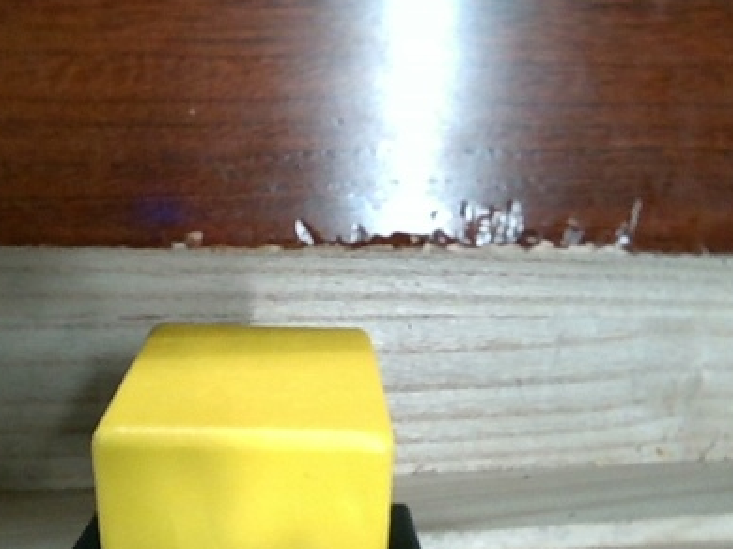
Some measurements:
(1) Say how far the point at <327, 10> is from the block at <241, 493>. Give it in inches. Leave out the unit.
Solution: 3.5
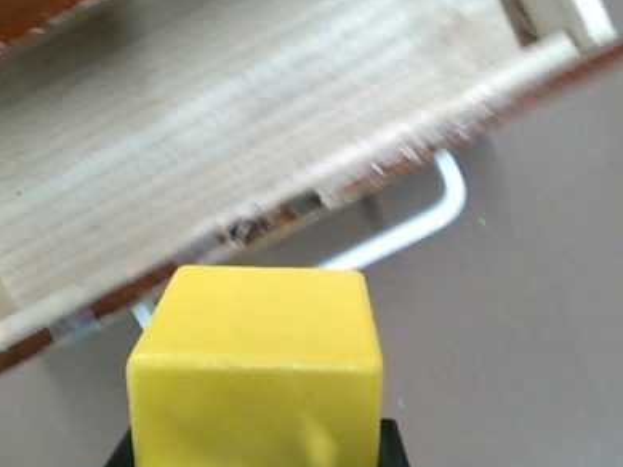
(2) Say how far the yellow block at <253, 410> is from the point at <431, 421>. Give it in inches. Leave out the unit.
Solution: 14.1
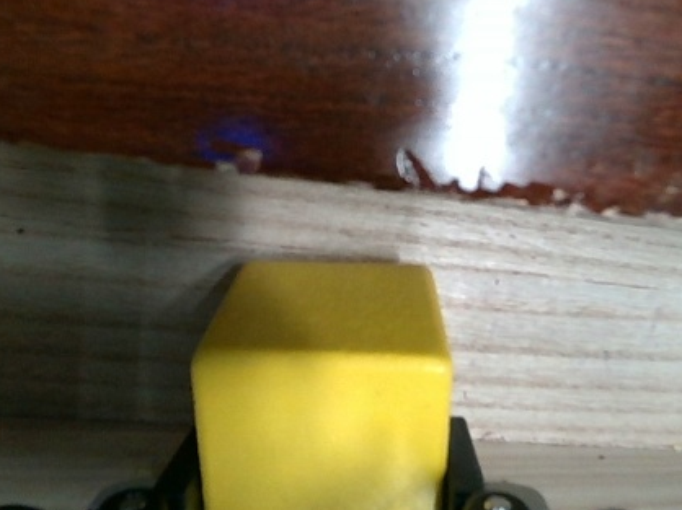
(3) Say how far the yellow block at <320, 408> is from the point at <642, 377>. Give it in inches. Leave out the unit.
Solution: 4.8
